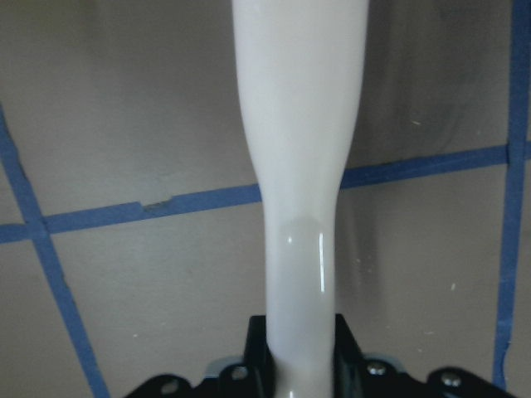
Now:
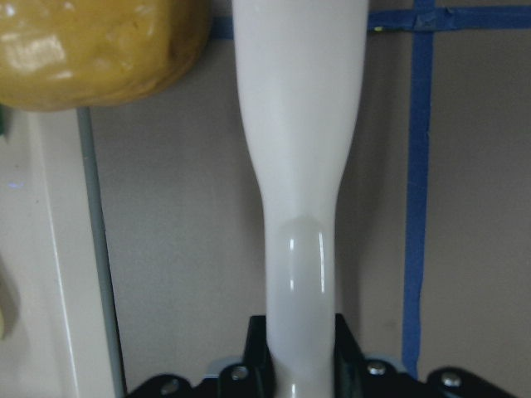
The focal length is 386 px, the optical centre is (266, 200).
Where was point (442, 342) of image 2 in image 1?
[23, 62]
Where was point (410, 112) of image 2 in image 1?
out of view
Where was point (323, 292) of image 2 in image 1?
moved
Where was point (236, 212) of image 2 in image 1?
out of view
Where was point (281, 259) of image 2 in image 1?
moved
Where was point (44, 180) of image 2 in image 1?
out of view
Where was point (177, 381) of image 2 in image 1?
on the gripper
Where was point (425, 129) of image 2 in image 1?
out of view
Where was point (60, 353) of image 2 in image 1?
out of view
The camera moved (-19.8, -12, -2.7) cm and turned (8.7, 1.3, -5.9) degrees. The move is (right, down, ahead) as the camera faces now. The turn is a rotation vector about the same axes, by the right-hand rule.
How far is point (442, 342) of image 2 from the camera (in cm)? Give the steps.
Same point in image 1: (23, 62)
Lens distortion: small
Without the rotation = (23, 62) rotated by (-8.7, -1.3, 5.9) degrees = (34, 100)
Parallax in x = 34 - 442 = -408 px
Pixels from centre = 34 - 266 = -232 px
Depth = (focal length * move right - pixels from centre * move ahead) / parallax = (386 * (-19.8) - (-232) * (-2.7)) / (-408) = (-7642.8 - 626.4) / (-408) = -8269.2 / (-408) = 20.3 cm
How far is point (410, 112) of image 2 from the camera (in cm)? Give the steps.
Same point in image 1: out of view, so can't triangulate
Depth ~ 17.5 cm
